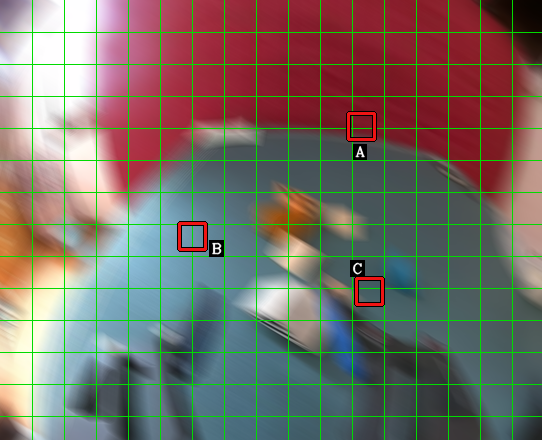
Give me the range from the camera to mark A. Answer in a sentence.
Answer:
The depth is 48.1 cm.
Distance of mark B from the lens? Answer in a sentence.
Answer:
That's 21.9 cm.
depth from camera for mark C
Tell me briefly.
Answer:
Roughly 17.0 cm.
